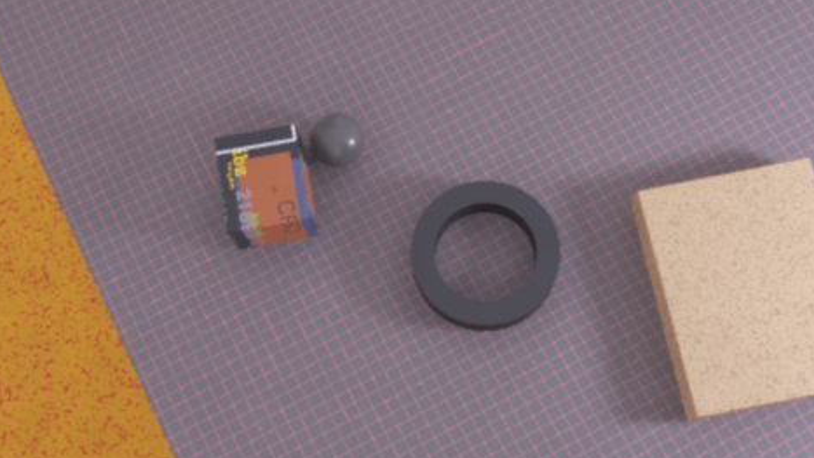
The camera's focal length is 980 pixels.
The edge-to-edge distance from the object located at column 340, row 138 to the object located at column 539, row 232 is 2.6 inches.
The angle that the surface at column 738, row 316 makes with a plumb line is 90 degrees.
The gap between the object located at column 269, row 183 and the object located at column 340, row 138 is 0.3 inches.
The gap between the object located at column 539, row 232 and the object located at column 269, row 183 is 2.9 inches.
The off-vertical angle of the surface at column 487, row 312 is 90 degrees.
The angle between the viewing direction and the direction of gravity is 17 degrees.
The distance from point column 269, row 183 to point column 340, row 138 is 2.5 inches.
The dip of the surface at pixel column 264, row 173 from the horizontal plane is 0 degrees.
